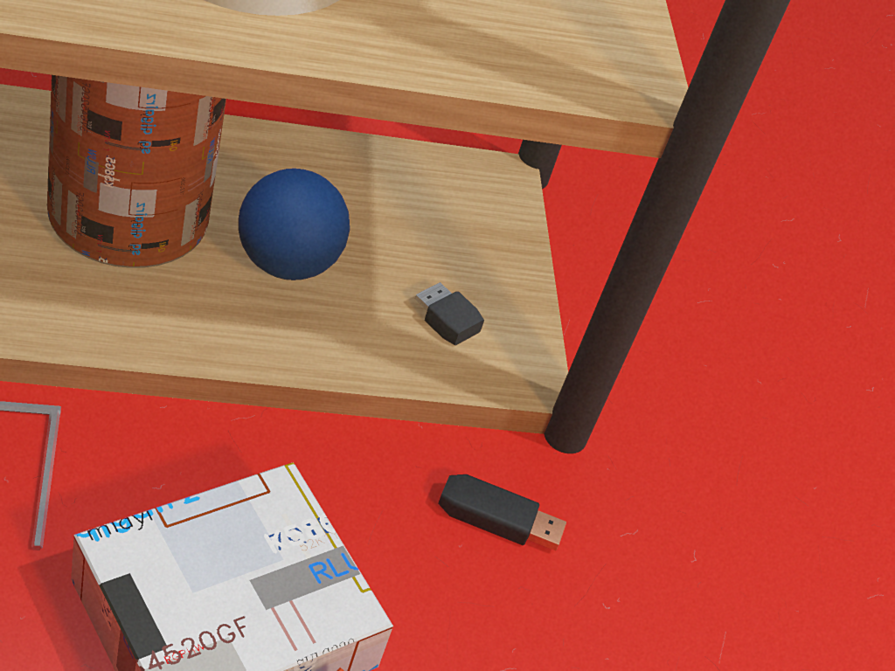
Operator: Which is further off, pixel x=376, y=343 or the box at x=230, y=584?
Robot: pixel x=376, y=343
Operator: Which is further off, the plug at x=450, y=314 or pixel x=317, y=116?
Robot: pixel x=317, y=116
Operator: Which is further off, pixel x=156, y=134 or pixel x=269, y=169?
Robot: pixel x=269, y=169
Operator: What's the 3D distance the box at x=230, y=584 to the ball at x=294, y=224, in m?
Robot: 0.156 metres
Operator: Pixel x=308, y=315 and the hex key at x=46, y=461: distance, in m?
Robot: 0.123 metres
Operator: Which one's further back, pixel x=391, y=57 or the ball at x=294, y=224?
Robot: the ball at x=294, y=224
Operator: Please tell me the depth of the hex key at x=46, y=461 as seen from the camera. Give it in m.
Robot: 0.549 metres
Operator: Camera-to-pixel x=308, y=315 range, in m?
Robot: 0.613 metres
